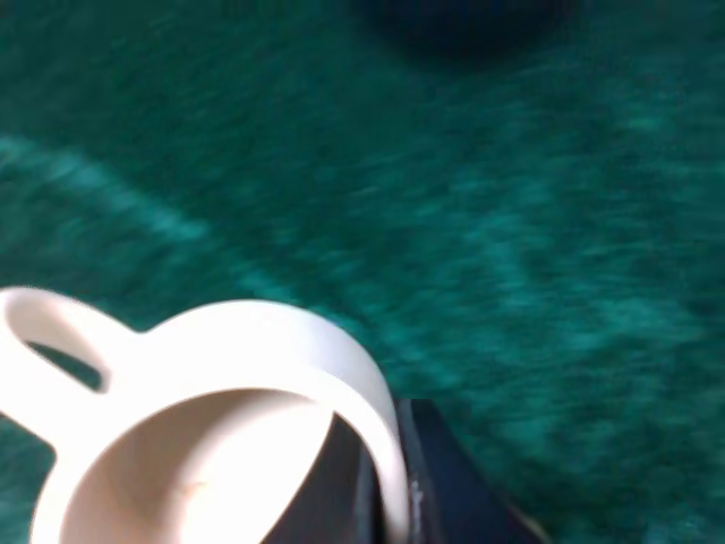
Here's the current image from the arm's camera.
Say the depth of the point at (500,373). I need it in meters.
Roughly 0.292 meters.
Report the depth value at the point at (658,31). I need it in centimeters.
Roughly 27.5 centimeters from the viewpoint.
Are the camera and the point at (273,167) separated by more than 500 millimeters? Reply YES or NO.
NO
